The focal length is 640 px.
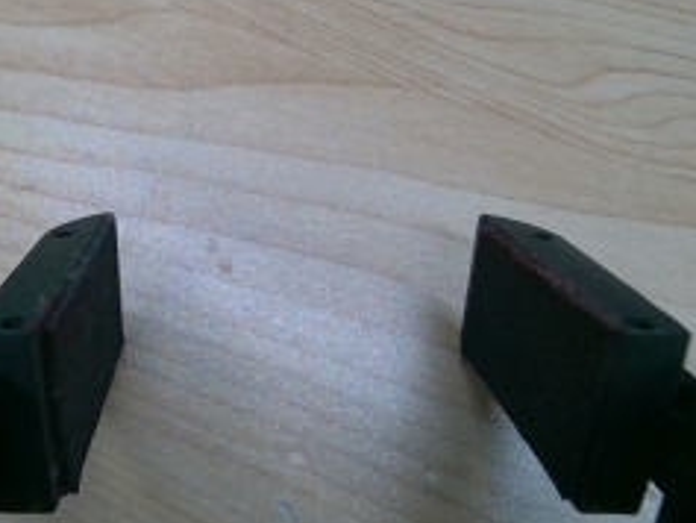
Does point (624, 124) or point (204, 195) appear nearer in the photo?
point (204, 195)

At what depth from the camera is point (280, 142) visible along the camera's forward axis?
13.0 cm

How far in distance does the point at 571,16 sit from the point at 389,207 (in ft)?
0.24

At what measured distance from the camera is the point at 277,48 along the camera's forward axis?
5.56 inches

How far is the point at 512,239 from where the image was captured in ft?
0.30

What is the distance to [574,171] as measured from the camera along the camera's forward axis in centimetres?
13.8

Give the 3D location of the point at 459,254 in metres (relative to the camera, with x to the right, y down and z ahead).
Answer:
(0.020, -0.001, 0.126)

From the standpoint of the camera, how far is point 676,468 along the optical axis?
74mm

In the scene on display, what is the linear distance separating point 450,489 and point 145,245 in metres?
0.07

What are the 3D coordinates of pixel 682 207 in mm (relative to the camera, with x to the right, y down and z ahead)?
(65, -11, 138)

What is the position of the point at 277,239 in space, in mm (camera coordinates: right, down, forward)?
(-14, -4, 121)

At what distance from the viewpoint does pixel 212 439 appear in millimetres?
103

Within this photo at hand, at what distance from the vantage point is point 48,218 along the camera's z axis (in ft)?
0.37

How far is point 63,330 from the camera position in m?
0.07

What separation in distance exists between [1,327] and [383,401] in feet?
0.22

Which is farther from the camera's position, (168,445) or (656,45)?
(656,45)

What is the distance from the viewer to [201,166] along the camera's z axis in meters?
0.12

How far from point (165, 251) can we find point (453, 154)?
62 mm

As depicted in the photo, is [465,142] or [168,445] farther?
[465,142]

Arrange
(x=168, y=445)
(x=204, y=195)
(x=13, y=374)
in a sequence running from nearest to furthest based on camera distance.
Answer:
1. (x=13, y=374)
2. (x=168, y=445)
3. (x=204, y=195)

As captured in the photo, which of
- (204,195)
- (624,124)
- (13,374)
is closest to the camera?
(13,374)

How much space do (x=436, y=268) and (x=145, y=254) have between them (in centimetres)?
5.4

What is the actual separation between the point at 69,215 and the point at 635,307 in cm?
9.4
